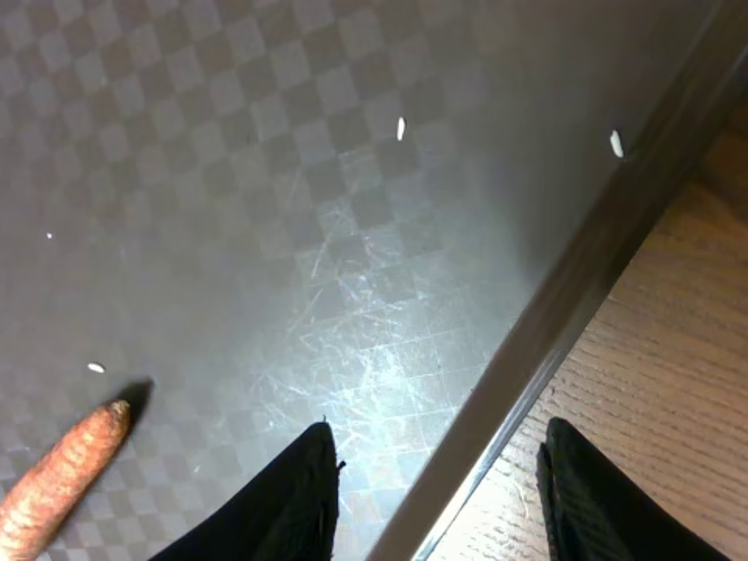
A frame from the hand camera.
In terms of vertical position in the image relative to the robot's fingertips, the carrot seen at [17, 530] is further down.
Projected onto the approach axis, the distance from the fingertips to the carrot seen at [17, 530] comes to 7.2 centimetres.
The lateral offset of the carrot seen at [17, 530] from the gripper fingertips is 17.1 centimetres left.
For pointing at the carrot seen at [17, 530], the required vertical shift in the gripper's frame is down.
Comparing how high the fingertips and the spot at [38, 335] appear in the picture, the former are lower.
